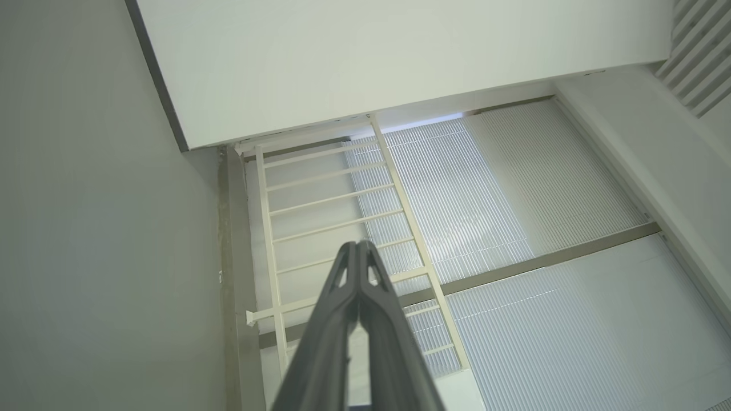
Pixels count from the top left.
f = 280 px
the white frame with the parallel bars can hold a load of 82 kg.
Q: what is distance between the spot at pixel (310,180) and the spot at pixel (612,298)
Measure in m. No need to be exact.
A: Best guess: 1.5 m.
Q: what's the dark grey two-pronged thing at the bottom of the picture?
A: it looks like the gripper that the camera is mounted with.
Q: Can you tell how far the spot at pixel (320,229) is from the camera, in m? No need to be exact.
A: About 1.3 m from the camera.
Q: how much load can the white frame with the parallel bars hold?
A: it can hold 82 kg.
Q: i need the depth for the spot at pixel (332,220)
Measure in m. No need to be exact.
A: 1.3 m from the camera.
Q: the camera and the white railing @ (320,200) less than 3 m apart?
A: yes
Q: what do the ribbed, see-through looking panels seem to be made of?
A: they look like translucent corrugated plastic.
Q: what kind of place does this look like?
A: inside a building with plain pale walls
